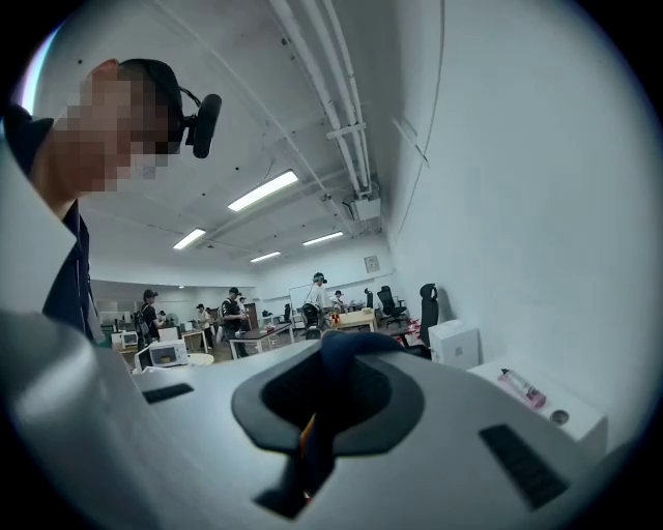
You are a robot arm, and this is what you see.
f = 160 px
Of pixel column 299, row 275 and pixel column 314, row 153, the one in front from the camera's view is pixel column 314, row 153.
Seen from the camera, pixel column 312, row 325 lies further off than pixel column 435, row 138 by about 1.57m.
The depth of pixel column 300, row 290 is 5.08m.
